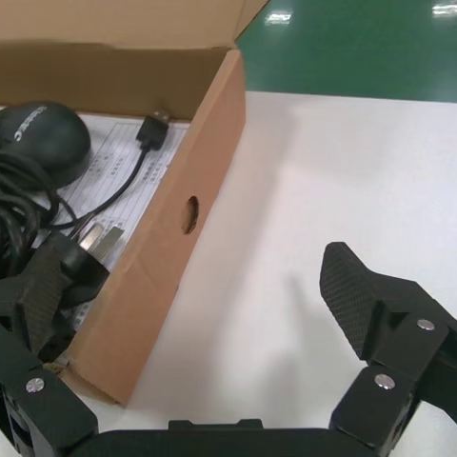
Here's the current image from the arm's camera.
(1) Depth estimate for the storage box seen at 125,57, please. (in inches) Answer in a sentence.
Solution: The storage box seen at 125,57 appears at a camera distance of 9.3 inches.
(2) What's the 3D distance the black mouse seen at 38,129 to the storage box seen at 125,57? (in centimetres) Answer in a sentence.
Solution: Measured point to point, the black mouse seen at 38,129 and the storage box seen at 125,57 are 6.4 centimetres apart.
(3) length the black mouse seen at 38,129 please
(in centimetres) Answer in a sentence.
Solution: The true length of the black mouse seen at 38,129, not its pixel size, is 6.0 centimetres.
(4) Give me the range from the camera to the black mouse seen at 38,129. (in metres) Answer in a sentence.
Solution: Along the camera's viewing axis, the black mouse seen at 38,129 is 0.230 metres out.
